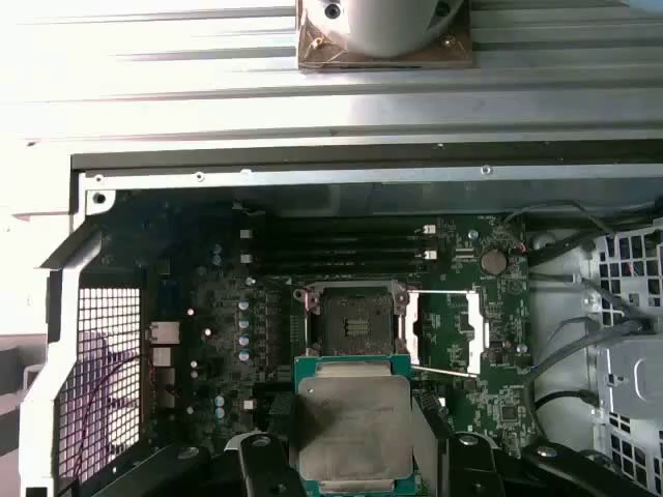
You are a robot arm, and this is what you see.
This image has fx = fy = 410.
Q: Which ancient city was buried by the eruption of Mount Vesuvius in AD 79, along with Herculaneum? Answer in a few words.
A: Pompeii
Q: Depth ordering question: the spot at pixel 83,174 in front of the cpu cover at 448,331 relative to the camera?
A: Yep.
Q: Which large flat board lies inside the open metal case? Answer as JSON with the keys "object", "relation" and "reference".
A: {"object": "circuit board", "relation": "inside", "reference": "metal case"}
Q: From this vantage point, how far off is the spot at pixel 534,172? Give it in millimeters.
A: 195 millimeters.
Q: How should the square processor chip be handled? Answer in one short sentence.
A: Hold it gently by its edges and avoid touching the contacts underneath.
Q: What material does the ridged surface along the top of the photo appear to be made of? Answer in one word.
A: Metal
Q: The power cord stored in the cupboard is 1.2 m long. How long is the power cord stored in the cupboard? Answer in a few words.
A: 1.2 m
